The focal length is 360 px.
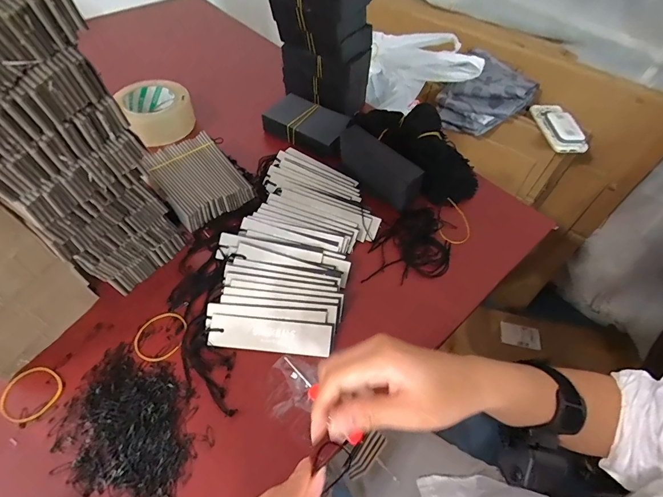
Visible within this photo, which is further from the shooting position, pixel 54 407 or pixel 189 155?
pixel 189 155

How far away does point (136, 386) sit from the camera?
347 mm

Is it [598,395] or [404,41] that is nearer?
[598,395]

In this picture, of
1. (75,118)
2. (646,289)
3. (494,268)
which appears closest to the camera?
(75,118)

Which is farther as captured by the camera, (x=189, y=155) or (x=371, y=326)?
(x=189, y=155)

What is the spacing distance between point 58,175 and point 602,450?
0.519 m

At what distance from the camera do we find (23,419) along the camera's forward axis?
33.1 cm

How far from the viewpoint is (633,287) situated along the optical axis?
103.1cm

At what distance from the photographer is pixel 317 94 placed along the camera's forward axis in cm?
60.9

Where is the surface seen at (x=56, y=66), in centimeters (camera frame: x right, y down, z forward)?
(-15.5, -10.3, 20.5)

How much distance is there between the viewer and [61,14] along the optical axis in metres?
0.191

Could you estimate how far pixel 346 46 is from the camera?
517 mm

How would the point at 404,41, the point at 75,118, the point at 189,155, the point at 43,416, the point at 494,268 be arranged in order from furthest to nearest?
the point at 404,41 > the point at 189,155 > the point at 494,268 > the point at 43,416 > the point at 75,118

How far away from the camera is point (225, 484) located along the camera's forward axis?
0.312 m

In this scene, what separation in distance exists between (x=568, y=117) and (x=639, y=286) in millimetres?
574

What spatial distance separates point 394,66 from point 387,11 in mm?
496

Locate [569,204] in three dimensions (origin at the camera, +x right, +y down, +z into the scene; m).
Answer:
(0.605, -0.111, 0.920)

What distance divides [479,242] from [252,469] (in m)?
0.366

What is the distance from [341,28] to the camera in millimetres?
495

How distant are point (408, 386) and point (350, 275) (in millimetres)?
203

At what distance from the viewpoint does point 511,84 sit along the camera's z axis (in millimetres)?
807

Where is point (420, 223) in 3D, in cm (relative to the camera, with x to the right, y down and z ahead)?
(11.6, -3.3, 47.6)

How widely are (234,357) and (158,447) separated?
0.320ft
